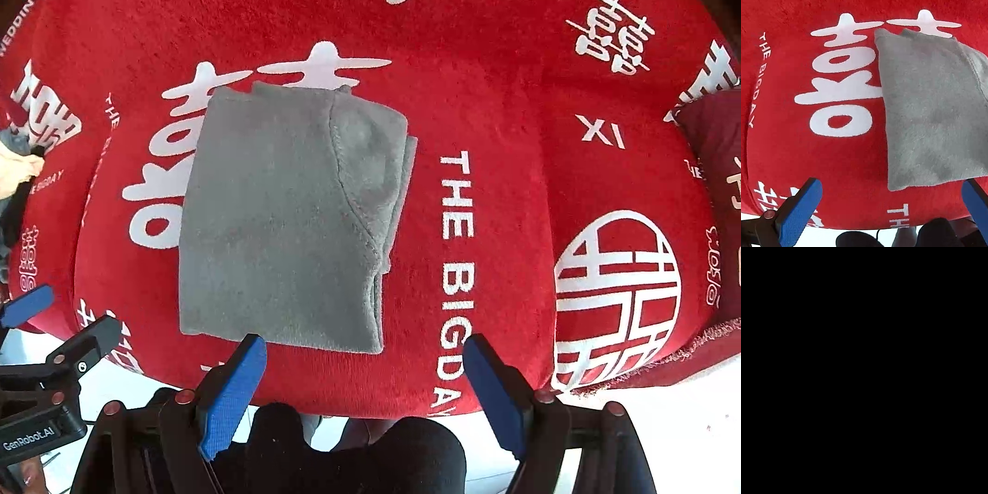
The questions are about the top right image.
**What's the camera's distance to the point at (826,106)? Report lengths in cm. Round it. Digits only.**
32

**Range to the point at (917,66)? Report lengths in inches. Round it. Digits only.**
10

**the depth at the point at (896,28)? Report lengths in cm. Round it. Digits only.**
34

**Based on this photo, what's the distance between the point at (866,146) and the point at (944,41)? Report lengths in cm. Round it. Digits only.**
24

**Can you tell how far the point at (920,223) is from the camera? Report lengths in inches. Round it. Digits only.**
11

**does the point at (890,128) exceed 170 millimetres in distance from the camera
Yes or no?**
Yes

